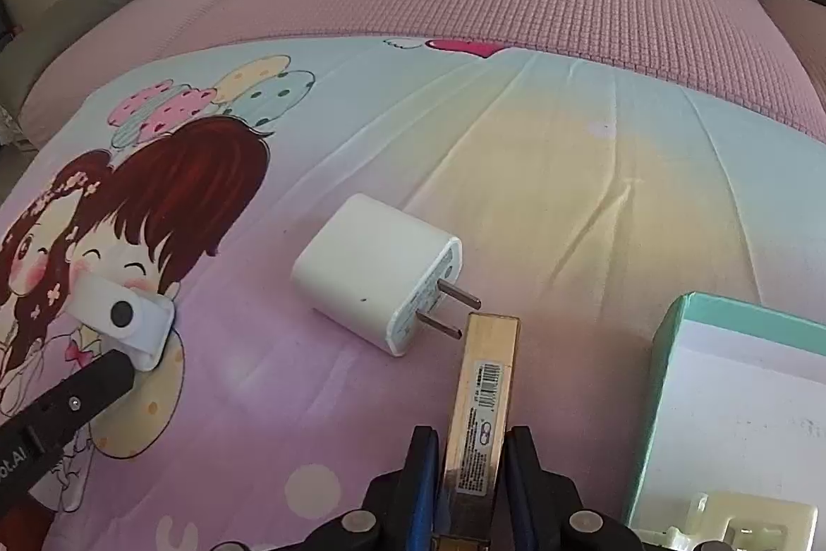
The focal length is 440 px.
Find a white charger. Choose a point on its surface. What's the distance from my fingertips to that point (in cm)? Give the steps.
Where the fingertips would meet: at (470, 445), depth ≈ 12.9 cm
White charger: at (378, 269), depth ≈ 13.2 cm
Ahead = object depth - fingertip depth = 13.2 - 12.9 = 0.3 cm
Right of the fingertips ≈ -2.8 cm
Down from the fingertips ≈ -5.4 cm
Total distance = √(ahead² + right² + down²) = √(0.3² + (-2.8)² + (-5.4)²) = 6.1 cm
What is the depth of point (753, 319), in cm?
10.9
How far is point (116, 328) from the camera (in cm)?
12.1
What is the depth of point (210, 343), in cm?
15.0
